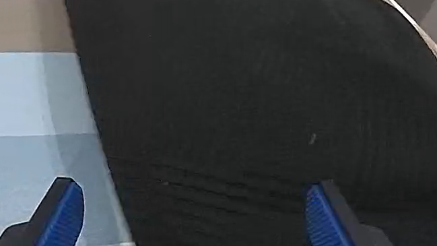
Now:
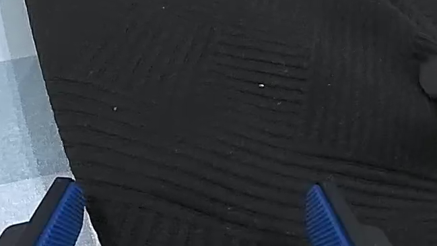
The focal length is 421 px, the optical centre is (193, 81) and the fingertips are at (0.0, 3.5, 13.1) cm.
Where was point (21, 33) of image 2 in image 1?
[70, 109]
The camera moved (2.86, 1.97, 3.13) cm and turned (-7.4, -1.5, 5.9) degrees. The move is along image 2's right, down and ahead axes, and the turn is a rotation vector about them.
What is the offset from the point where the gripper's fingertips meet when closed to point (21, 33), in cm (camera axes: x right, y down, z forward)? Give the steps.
In image 1: (70, 109)
Lens distortion: too large to triangulate
Estimated depth ~ 22.6 cm
Right of the camera ~ -9.9 cm
Down from the camera ~ -2.8 cm
From the fingertips = (right, down, depth) - fingertips = (-9.9, -2.8, 22.6) - (0.0, 3.5, 13.1) = (-9.9, -6.3, 9.5) cm
Is that point where the fingertips would close? no
